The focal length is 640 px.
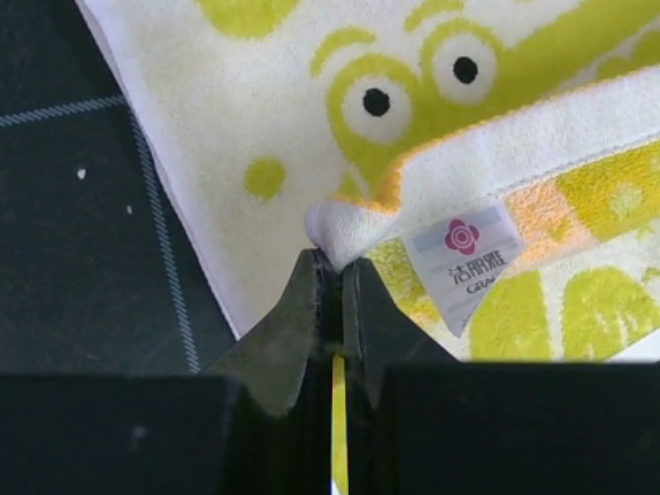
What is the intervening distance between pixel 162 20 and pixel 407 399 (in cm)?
17.0

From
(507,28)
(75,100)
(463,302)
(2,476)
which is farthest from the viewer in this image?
(507,28)

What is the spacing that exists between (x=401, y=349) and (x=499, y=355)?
154 millimetres

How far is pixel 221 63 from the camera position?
0.19 meters

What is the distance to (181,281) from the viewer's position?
207 millimetres

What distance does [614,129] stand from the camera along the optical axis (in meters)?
0.16

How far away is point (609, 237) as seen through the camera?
17.9 cm

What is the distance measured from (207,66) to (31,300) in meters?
0.09

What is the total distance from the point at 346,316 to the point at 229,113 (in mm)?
106

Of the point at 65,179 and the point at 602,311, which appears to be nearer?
the point at 65,179

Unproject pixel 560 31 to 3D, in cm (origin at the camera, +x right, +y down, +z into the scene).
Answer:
(8.4, -7.8, 22.1)

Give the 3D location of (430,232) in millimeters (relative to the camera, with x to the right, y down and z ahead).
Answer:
(25, -4, 160)

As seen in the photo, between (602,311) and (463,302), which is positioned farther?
(602,311)

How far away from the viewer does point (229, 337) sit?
214 millimetres

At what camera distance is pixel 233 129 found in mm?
196

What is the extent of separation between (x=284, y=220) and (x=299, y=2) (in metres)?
0.07

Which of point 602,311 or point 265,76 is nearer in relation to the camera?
point 265,76

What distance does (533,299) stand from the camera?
236 mm

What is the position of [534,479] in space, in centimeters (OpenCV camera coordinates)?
(1.0, 1.1, 3.1)

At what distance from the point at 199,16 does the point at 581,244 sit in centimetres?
12.9

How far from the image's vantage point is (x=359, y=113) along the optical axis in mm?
206

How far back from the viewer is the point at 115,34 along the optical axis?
17.7 centimetres

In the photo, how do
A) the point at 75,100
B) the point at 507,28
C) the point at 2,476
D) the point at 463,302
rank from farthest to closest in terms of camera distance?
the point at 507,28
the point at 75,100
the point at 463,302
the point at 2,476
